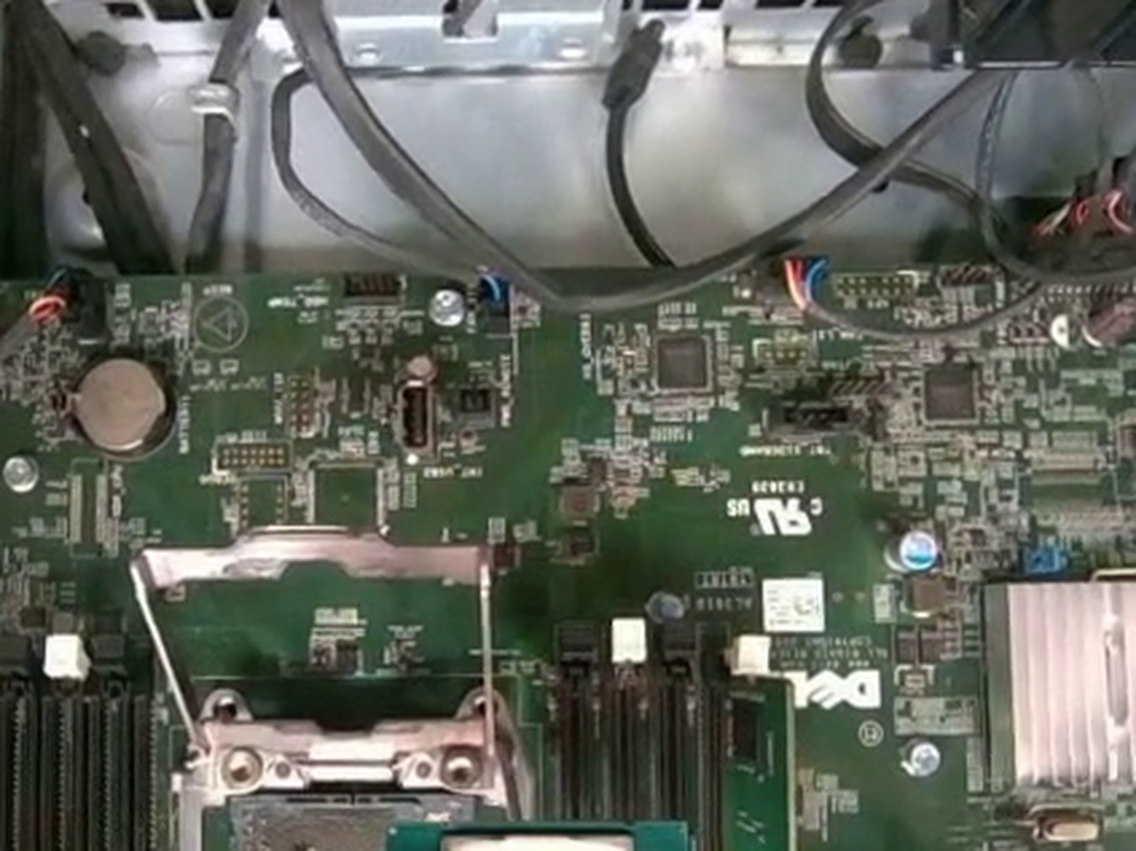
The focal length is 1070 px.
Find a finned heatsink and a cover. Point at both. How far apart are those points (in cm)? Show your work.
Finned heatsink: at (1102, 675), depth ≈ 21.6 cm
Cover: at (310, 548), depth ≈ 23.2 cm
Difference across the image ≈ 16.6 cm
Depth difference = 23.2 - 21.6 = 1.6 cm
Distance = √(difference across the image² + depth difference²) = √(16.6² + 1.6²) = 16.7 cm
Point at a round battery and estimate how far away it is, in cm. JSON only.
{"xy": [122, 404], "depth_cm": 23.0}
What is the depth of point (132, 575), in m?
0.233
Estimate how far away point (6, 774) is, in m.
0.227
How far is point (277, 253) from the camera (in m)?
0.252
